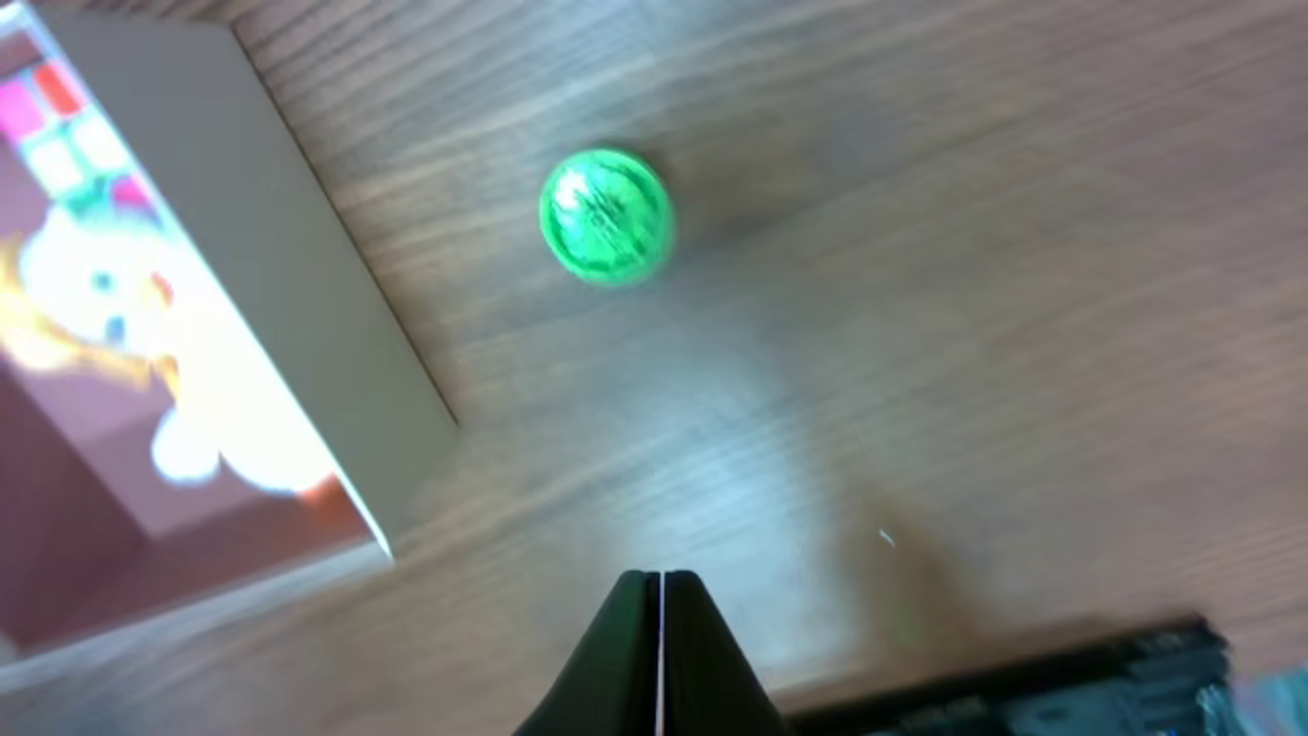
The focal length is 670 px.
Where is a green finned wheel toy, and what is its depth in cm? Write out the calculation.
Position in the image: (605, 205)
Edge pixels: (606, 150), (606, 285)
Apparent size = 285 - 150 = 135 px
Physical size ~ 5.1 cm
Depth = focal length * physical size / apparent size = 670 * 5.1 / 135 = 25.3 cm
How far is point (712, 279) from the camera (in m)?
0.290
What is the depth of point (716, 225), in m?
0.281
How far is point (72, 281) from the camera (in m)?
0.198
